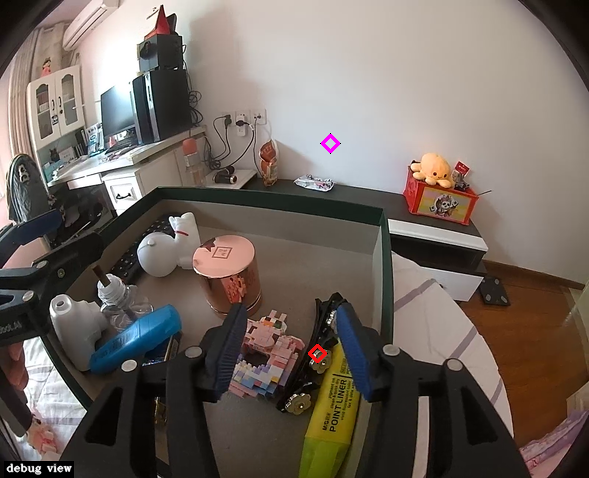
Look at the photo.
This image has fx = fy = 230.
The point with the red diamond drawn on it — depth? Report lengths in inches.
5.1
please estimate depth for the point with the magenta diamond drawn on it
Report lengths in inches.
39.8
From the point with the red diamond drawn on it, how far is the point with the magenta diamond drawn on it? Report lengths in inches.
42.5
